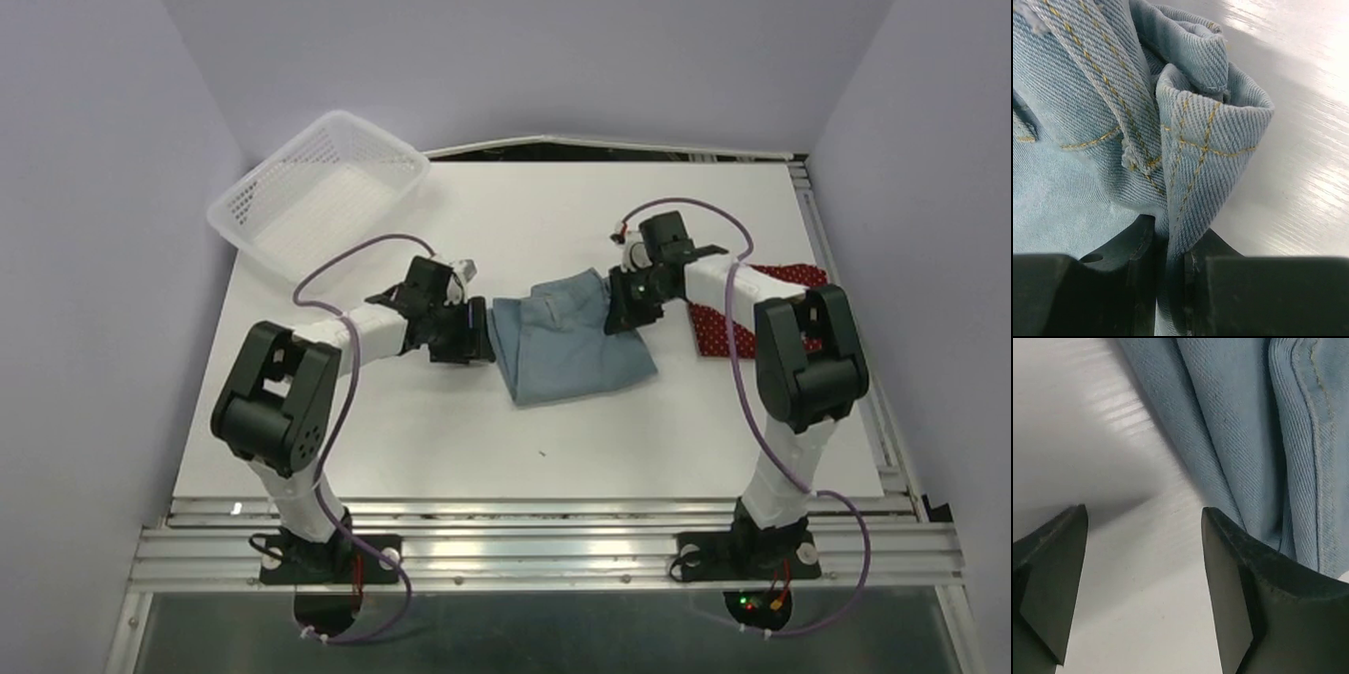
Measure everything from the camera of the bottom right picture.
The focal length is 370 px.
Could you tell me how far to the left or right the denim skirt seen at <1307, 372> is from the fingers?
Probably 0.069 meters right.
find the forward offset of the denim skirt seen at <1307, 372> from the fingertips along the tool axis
Still 0.043 meters.
